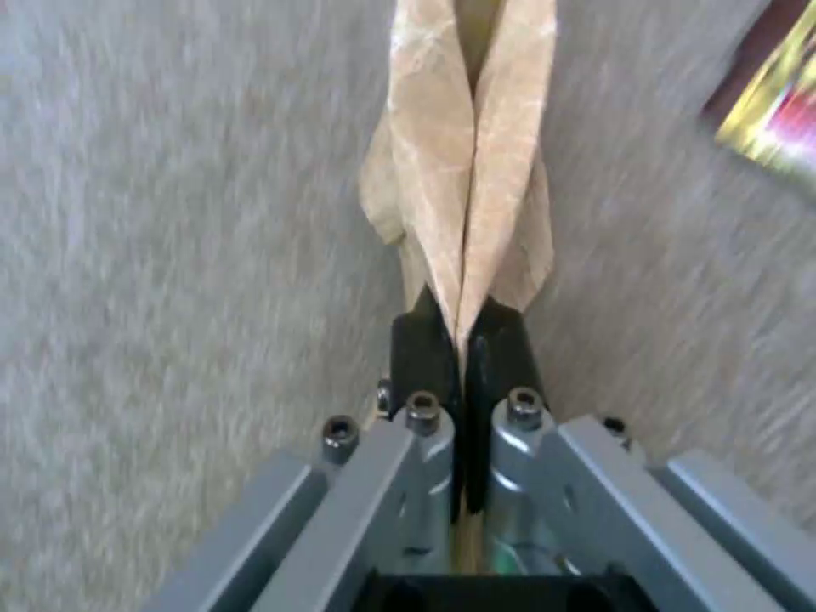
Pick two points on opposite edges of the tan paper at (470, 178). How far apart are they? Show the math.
Physical span ≈ 6.4 cm
Opposite edges: (360, 177), (546, 179)
Apparent span = √((546 - 360)² + (179 - 177)²) = 186 px
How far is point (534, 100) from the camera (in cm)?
11.8
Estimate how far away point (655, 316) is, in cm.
13.1
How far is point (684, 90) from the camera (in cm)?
14.4
